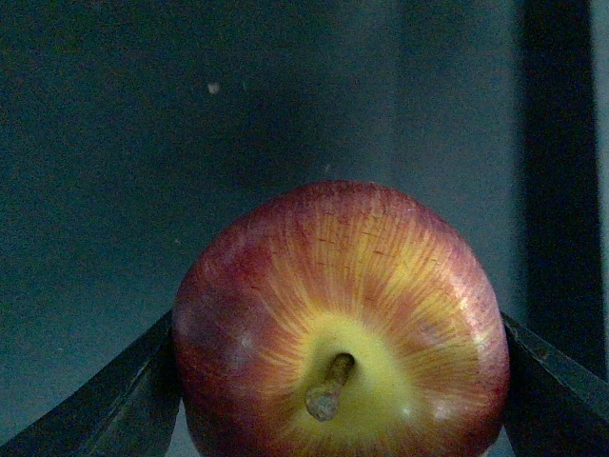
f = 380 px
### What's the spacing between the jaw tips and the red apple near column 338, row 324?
3.2cm

